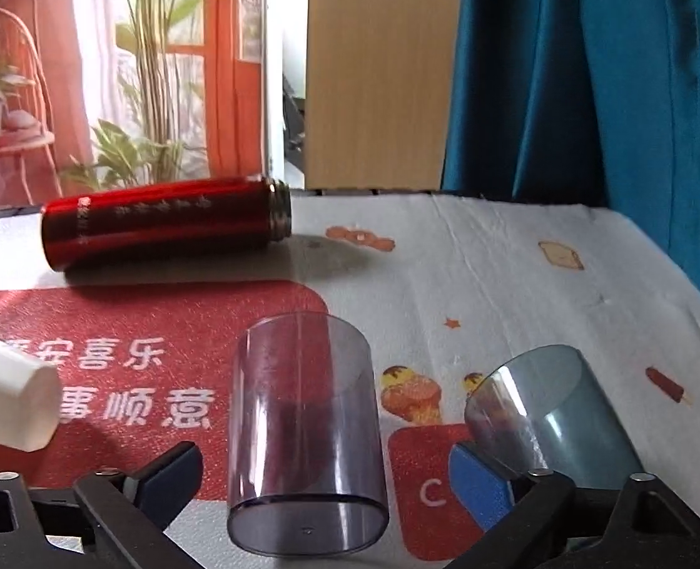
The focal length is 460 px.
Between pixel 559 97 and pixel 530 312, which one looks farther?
pixel 559 97

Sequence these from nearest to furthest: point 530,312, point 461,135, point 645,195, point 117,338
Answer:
point 117,338 < point 530,312 < point 645,195 < point 461,135

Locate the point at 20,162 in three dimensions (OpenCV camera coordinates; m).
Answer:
(-0.757, -0.309, 0.867)

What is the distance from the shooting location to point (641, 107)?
35.7 centimetres

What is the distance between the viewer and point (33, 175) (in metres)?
0.885

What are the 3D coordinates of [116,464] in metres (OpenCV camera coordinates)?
(-0.118, 0.089, 0.202)

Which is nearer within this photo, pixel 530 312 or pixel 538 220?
pixel 530 312

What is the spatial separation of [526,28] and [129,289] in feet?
1.540

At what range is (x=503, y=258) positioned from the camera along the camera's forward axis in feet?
1.274

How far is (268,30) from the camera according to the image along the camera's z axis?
2.285 ft

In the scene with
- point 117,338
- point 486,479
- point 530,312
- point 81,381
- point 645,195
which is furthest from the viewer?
point 645,195

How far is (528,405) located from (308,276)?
203mm

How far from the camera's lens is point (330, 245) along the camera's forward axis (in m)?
0.383

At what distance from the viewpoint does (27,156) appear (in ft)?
2.816

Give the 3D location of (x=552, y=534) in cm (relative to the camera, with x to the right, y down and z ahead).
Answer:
(3.6, 4.3, 6.8)

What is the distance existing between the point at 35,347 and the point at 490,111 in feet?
1.648

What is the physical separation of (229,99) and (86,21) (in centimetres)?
34.6

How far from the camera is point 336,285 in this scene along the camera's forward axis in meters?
0.337

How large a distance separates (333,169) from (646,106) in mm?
522

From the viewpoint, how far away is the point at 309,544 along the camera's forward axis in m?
0.148

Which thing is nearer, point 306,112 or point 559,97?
point 559,97

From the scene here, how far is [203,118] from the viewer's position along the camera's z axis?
0.784 m

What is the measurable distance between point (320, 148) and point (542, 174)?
399 mm
